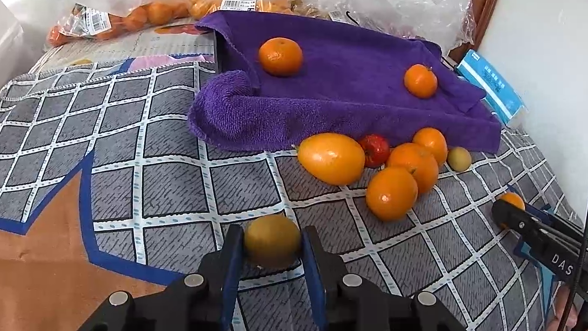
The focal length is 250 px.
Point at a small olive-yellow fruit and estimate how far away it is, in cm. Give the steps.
Pixel: (272, 247)
Edge pixels: (244, 241), (300, 241)
Size in the image = 300 - 244 = 56 px
Physical size: about 2.5 cm
Distance = focal length * physical size / size in the image = 250 * 2.5 / 56 = 11.2 cm
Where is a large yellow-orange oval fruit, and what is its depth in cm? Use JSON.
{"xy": [331, 158], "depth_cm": 14.2}
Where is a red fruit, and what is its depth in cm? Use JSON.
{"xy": [374, 150], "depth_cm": 15.9}
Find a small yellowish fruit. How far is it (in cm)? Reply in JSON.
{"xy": [460, 159], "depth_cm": 18.1}
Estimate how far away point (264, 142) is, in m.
0.156
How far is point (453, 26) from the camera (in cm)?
38.0
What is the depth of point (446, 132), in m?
0.185
